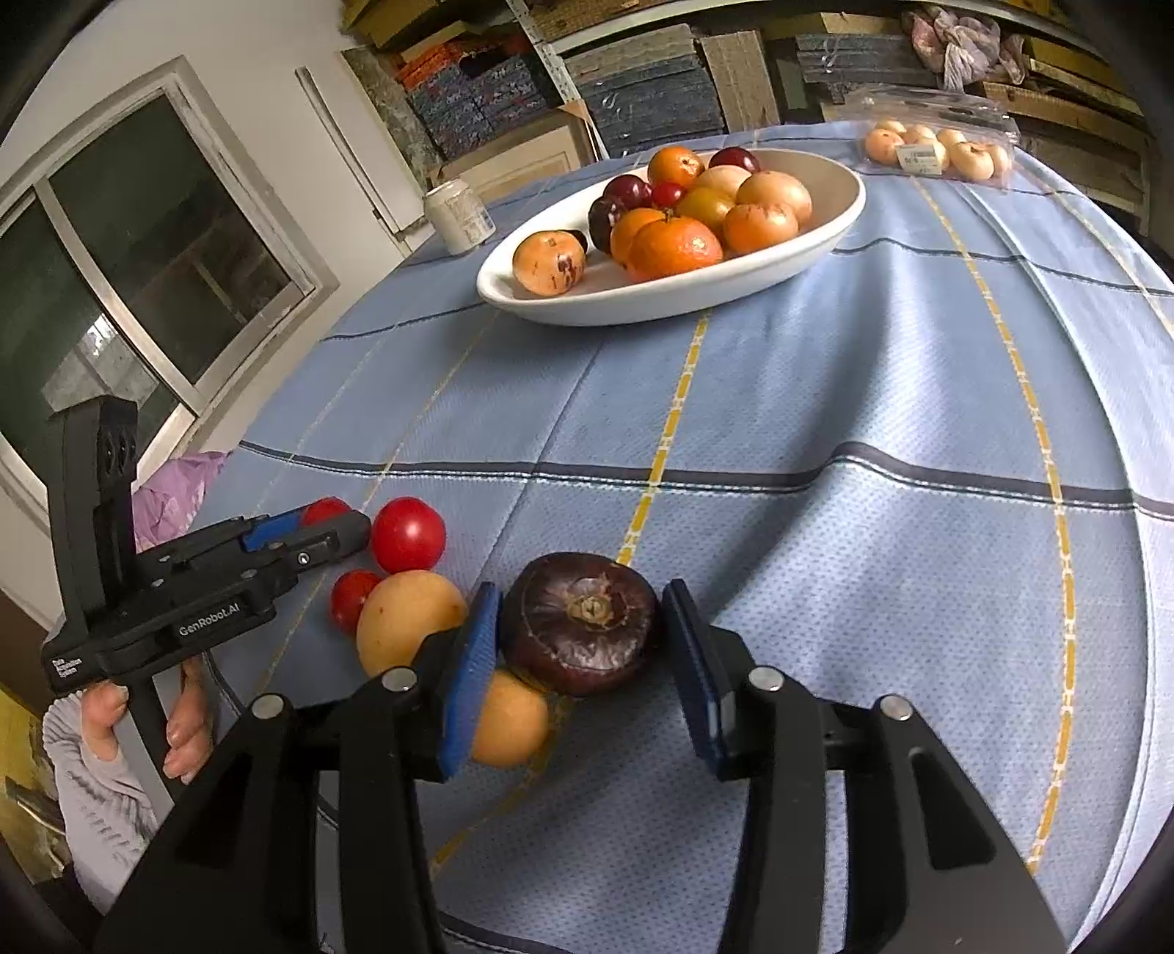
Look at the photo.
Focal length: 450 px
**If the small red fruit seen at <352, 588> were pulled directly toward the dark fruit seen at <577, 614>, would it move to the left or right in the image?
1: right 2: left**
1

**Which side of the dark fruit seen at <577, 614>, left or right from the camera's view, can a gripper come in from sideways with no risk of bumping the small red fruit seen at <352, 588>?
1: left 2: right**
2

